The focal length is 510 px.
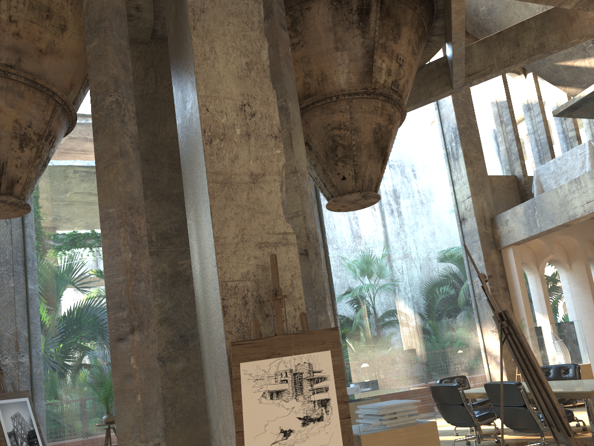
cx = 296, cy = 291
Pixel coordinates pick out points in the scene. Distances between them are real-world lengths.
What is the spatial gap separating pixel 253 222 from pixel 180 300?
12.0ft

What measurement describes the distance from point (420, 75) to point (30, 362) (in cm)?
821

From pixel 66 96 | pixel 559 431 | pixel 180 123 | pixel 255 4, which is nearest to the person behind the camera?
pixel 559 431

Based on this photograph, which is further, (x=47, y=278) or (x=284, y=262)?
(x=47, y=278)

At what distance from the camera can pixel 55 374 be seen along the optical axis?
34917 millimetres

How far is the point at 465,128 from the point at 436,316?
42.4 meters

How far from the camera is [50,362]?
3419 cm

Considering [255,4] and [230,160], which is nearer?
[230,160]

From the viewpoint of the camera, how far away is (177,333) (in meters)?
7.12

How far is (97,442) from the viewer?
33590mm

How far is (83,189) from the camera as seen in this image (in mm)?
42365

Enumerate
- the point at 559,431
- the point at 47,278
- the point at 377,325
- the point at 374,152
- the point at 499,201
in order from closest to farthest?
the point at 559,431, the point at 374,152, the point at 499,201, the point at 47,278, the point at 377,325

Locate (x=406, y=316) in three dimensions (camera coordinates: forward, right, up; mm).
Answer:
(51094, 10959, -2422)

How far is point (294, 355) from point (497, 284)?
8874 millimetres

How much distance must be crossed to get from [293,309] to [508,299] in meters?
8.53

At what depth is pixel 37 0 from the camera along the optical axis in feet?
18.1

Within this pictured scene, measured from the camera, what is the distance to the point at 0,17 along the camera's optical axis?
5.33 m

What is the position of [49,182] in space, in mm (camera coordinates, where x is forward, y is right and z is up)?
(40748, -19822, 8779)

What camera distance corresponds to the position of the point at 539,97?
1229cm

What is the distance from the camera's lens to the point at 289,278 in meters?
3.77

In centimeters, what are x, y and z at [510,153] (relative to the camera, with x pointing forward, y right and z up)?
(1194, 499, 324)

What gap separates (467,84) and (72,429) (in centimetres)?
3361

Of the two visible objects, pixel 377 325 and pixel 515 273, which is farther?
pixel 377 325
